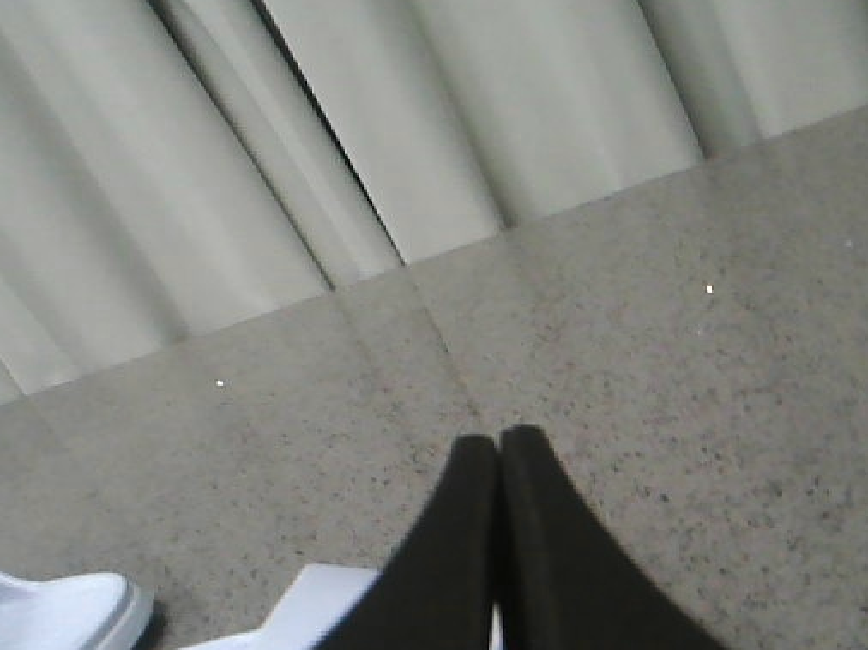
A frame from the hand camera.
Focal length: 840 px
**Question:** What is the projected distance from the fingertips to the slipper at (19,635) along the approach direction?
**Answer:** 9.1 in

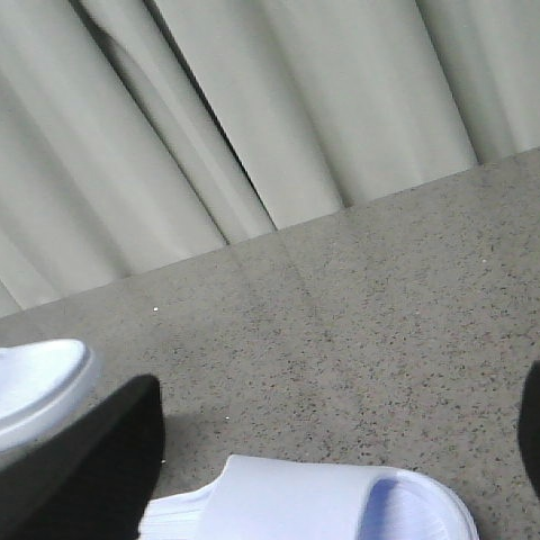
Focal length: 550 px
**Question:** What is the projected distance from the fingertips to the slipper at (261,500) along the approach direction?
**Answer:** 4.1 in

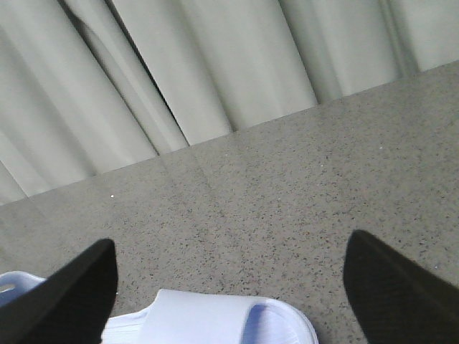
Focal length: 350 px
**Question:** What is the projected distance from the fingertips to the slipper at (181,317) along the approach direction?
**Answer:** 4.1 in

